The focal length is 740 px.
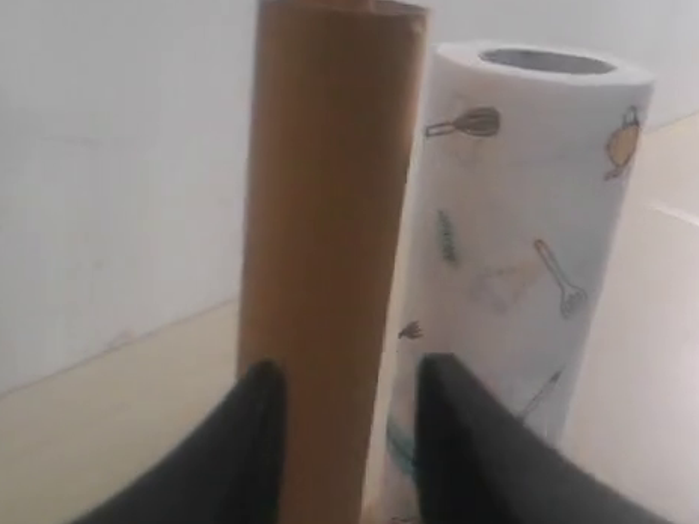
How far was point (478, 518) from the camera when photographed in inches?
3.20

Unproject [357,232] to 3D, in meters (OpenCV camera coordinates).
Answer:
(0.002, -0.008, 0.209)

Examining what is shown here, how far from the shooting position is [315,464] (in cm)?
23.9

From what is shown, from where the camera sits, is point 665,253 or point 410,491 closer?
point 410,491

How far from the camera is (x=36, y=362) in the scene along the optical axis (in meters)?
0.474

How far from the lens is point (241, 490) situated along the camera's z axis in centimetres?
7.7

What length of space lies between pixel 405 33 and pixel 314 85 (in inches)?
1.08

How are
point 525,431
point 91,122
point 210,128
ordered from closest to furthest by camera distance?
point 525,431
point 91,122
point 210,128

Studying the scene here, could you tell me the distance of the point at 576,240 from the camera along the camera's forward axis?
0.886 ft

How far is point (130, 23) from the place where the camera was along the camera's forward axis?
441 mm

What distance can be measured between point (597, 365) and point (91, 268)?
36.1cm

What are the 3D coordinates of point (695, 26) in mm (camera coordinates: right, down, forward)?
(553, -378, 1189)

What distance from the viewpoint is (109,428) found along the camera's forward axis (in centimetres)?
44.1

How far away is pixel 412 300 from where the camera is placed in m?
0.311

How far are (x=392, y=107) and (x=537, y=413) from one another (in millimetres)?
161

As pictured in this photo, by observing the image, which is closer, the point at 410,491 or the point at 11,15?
the point at 410,491

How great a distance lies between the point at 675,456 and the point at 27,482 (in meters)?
0.373

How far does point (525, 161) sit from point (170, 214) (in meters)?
0.318

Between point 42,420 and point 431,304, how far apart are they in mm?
268

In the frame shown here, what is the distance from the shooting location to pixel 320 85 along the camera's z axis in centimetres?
19.1

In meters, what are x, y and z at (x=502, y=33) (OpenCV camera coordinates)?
(0.158, -0.236, 0.764)

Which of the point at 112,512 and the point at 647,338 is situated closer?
the point at 112,512

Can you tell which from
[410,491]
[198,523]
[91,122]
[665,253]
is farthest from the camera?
[665,253]
